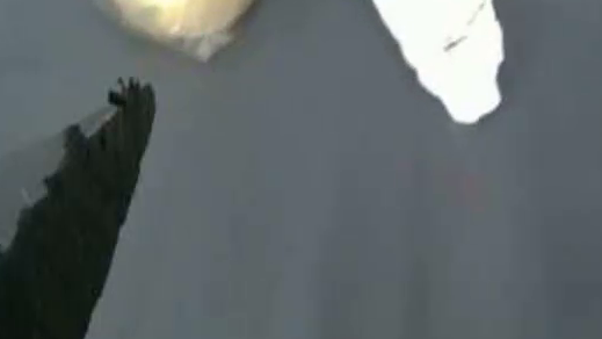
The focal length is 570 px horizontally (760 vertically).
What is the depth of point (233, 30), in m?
0.268
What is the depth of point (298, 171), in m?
0.241
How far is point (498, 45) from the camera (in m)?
0.272
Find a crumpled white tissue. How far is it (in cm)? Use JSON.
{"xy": [444, 23], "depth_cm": 27.3}
